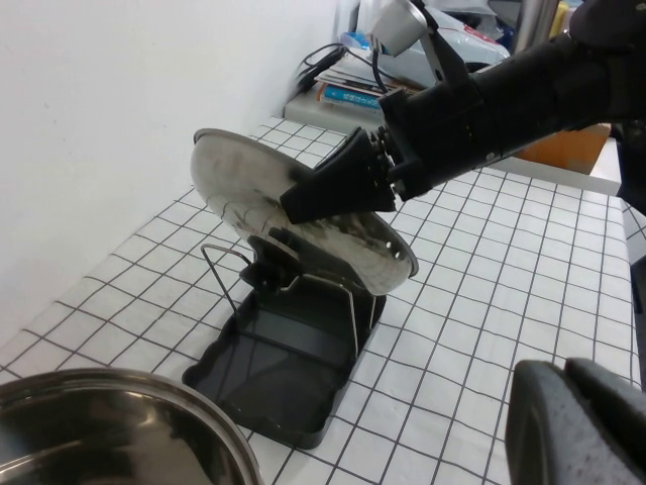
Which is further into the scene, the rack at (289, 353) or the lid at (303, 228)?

rack

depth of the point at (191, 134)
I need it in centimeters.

81.9

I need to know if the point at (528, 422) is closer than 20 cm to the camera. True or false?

true

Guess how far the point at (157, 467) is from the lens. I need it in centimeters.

41.1

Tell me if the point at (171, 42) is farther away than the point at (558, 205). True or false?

false

